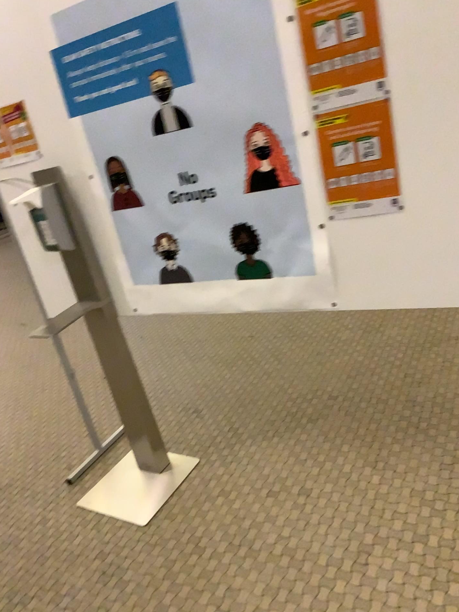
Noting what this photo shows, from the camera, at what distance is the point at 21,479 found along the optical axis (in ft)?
8.30

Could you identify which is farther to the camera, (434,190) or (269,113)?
(269,113)

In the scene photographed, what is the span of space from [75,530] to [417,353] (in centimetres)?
184

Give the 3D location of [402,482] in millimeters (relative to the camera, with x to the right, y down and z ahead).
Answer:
(638, 647, 1902)

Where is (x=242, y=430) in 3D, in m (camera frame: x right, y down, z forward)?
(0.06, 0.59, 2.44)

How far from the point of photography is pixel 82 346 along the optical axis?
3958 mm

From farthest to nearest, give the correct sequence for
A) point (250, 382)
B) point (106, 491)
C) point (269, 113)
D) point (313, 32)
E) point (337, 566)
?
1. point (250, 382)
2. point (106, 491)
3. point (337, 566)
4. point (269, 113)
5. point (313, 32)

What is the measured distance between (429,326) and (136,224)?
1.84 m

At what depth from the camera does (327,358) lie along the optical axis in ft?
9.51

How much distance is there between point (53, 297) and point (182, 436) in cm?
91

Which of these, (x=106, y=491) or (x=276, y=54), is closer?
(x=276, y=54)

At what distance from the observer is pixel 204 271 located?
1763 millimetres

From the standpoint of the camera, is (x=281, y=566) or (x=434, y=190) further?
(x=281, y=566)

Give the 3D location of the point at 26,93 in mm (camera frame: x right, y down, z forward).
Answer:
(-714, -747, 1805)

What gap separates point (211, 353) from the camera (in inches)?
131

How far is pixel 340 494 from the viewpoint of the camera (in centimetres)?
192

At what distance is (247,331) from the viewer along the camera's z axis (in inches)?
139

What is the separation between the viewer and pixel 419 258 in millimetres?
1423

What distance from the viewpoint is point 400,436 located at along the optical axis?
214cm

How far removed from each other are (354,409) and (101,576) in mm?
1268

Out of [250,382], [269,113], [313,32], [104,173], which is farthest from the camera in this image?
[250,382]

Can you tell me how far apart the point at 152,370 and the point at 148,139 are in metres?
1.91

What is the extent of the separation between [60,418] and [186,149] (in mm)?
2018
